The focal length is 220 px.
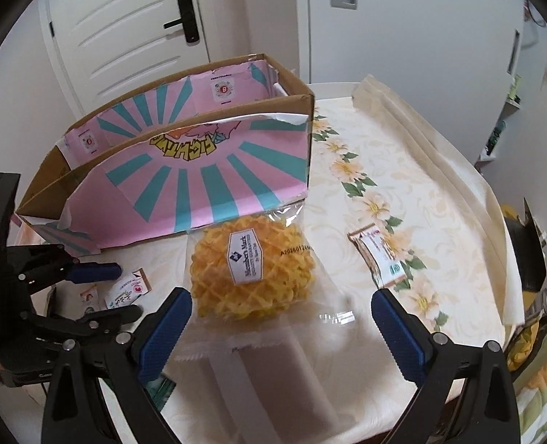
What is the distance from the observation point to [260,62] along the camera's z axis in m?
0.22

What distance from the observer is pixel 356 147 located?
9.83 inches

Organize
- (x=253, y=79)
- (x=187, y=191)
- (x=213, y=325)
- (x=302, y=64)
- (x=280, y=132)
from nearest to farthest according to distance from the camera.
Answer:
(x=213, y=325) < (x=280, y=132) < (x=187, y=191) < (x=253, y=79) < (x=302, y=64)

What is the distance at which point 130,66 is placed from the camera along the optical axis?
0.70 meters

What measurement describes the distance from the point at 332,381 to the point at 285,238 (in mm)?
104

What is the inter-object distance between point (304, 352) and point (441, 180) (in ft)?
0.74

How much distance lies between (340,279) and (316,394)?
0.09m

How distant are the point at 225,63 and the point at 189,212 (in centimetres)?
19.1

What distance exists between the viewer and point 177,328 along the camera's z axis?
0.286 feet

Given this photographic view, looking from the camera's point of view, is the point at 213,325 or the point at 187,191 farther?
the point at 187,191

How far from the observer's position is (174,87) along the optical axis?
0.22 m

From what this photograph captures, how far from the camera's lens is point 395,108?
23.3 cm

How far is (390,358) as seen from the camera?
0.12 m

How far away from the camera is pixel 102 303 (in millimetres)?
157

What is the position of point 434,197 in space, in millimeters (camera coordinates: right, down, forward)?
(173, -28, 194)

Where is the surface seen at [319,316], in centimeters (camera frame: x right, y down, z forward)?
(3.2, 6.6, 14.4)

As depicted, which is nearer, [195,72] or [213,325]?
[213,325]

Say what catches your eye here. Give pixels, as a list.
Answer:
- white door (135, 36)
